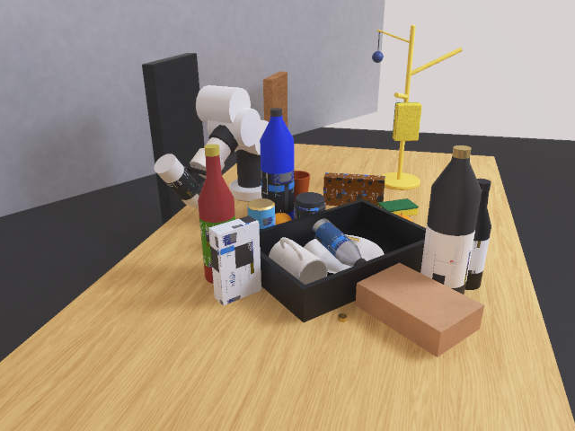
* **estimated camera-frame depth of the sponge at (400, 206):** 135 centimetres.
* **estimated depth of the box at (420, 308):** 87 centimetres.
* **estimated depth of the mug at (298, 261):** 98 centimetres.
